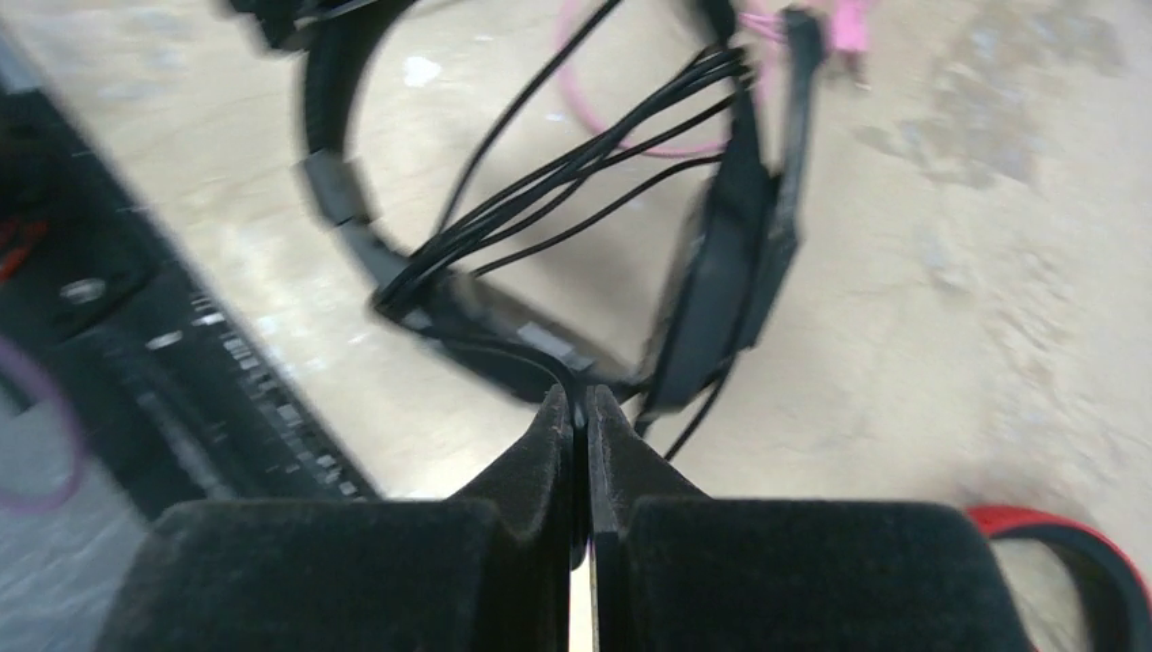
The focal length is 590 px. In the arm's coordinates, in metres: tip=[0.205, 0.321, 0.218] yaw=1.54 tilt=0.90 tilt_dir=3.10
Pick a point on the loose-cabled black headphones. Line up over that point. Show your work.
Loose-cabled black headphones: at (506, 342)
Spot straight below the gripper: (582, 363)
Offset right in the image: about -0.025 m
Offset up in the image: about 0.014 m
Image right, in the arm's axes = (cos(yaw), sin(yaw)) = (cos(1.54), sin(1.54)) = (0.031, 1.000)
Image up, in the arm's axes = (-sin(yaw), cos(yaw)) = (-1.000, 0.031)
Move = offset right * image right + offset up * image up = -0.025 * (0.031, 1.000) + 0.014 * (-1.000, 0.031) = (-0.015, -0.025) m
New position = tip + move = (0.205, 0.321) + (-0.015, -0.025) = (0.190, 0.296) m
Length of the move = sqrt((-0.015)^2 + (-0.025)^2) = 0.029 m
Lined up already (within 0.02 m)? 0.029 >= 0.02, so no
